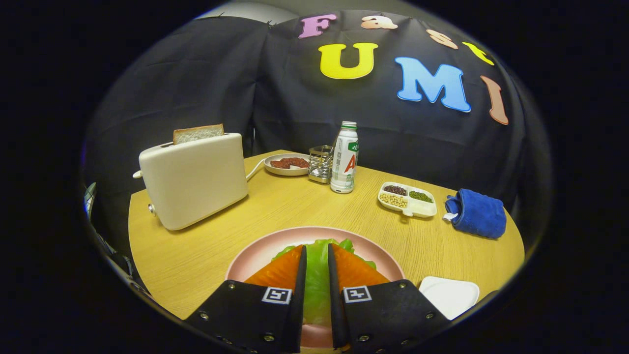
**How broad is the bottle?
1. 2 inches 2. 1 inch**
1.

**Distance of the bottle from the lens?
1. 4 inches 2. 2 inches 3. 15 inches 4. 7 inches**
3.

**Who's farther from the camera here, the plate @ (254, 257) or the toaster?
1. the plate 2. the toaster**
2.

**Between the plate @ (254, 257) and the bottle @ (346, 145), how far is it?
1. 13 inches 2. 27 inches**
1.

